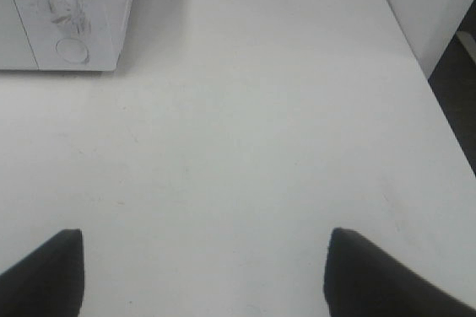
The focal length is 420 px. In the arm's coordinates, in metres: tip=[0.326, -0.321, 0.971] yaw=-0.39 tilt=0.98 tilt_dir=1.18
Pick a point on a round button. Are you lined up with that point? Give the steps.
Round button: pixel (72, 50)
Spot straight below the gripper: below the picture
Gap right in the picture: about -0.145 m
Gap up in the picture: about 0.333 m
Picture right, in the arm's axes = (cos(yaw), sin(yaw)) = (cos(-0.39), sin(-0.39)) = (0.925, -0.380)
Picture up, in the arm's axes = (-sin(yaw), cos(yaw)) = (0.380, 0.925)
Move = gap right * picture right + gap up * picture up = -0.145 * (0.925, -0.380) + 0.333 * (0.380, 0.925) = (-0.008, 0.363) m
New position = tip + move = (0.326, -0.321) + (-0.008, 0.363) = (0.318, 0.042) m
Length of the move = sqrt((-0.008)^2 + 0.363^2) = 0.363 m
Lined up (within 0.02 m)? 0.363 >= 0.02, so no
